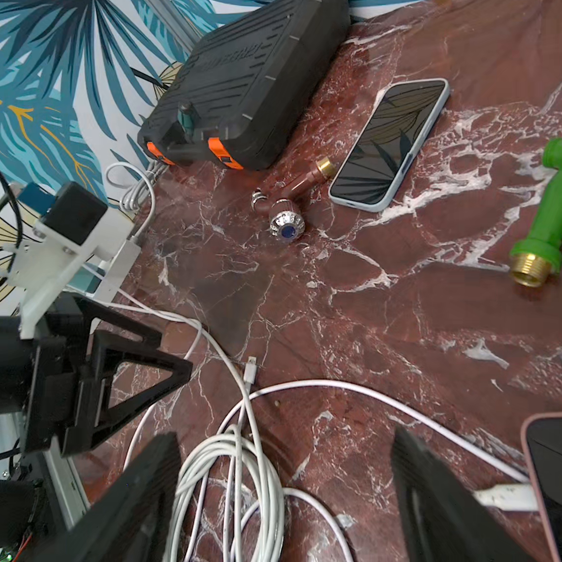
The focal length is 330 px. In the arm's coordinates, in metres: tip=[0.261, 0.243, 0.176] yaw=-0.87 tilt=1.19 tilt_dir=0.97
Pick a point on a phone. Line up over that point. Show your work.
Phone: at (371, 173)
Spot straight below the gripper: (430, 494)
Offset right in the image: about 0.010 m, ignoring height (the point only appears left of the landing spot because of the viewpoint)
Offset up in the image: about 0.257 m
Image right, in the arm's axes = (cos(yaw), sin(yaw)) = (cos(-0.87), sin(-0.87)) = (0.645, -0.764)
Image up, in the arm's axes = (-sin(yaw), cos(yaw)) = (0.764, 0.645)
Move = offset right * image right + offset up * image up = 0.010 * (0.645, -0.764) + 0.257 * (0.764, 0.645) = (0.203, 0.158) m
Goal = tip + move = (0.261, 0.243) + (0.203, 0.158) = (0.464, 0.401) m
Distance to move = sqrt(0.203^2 + 0.158^2) = 0.257 m
Lined up before the move (within 0.02 m)? 0.257 >= 0.02, so no
